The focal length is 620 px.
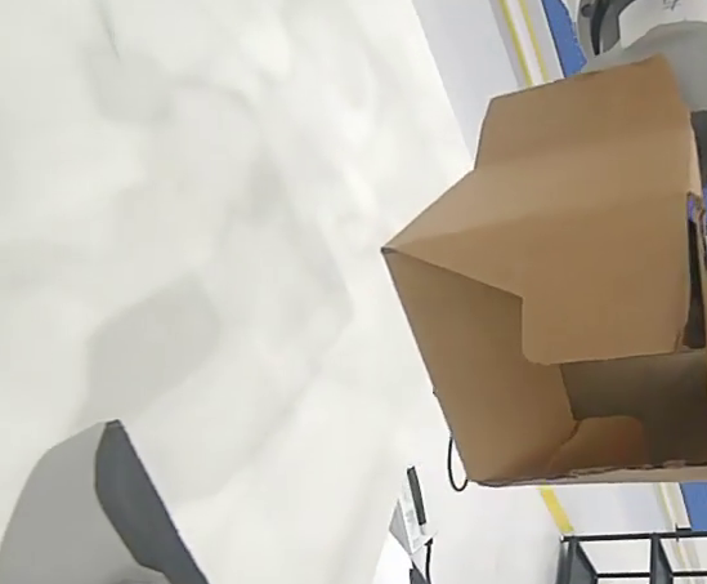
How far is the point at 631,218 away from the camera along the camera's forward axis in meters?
0.137

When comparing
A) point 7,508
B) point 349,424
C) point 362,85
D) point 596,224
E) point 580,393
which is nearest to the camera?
point 596,224

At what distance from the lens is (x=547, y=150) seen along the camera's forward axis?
18.7 cm

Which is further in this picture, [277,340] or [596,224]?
[277,340]

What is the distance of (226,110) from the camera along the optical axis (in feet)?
1.201

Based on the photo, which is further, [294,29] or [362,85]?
[362,85]

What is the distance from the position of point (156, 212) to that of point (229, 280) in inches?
1.87

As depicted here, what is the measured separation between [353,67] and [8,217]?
299 mm

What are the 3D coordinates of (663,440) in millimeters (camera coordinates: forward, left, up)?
(164, -89, -41)

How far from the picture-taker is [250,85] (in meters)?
0.389

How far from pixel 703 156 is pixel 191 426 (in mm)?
238

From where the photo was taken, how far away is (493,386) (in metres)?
0.177

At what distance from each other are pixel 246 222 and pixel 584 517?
2716 millimetres

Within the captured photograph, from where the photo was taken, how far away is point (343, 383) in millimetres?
404

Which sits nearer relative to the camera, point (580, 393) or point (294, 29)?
point (580, 393)

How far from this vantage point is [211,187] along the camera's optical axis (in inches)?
13.55

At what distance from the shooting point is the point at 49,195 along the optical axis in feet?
0.889

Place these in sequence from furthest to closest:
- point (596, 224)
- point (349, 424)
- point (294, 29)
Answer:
1. point (294, 29)
2. point (349, 424)
3. point (596, 224)

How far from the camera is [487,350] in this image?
0.569 feet

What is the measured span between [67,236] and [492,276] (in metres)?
0.186

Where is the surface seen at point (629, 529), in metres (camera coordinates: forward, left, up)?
(3.186, -1.568, -1.333)

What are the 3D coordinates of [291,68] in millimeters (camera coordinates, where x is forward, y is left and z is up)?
(426, 35, 132)

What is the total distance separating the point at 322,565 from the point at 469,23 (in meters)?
2.508
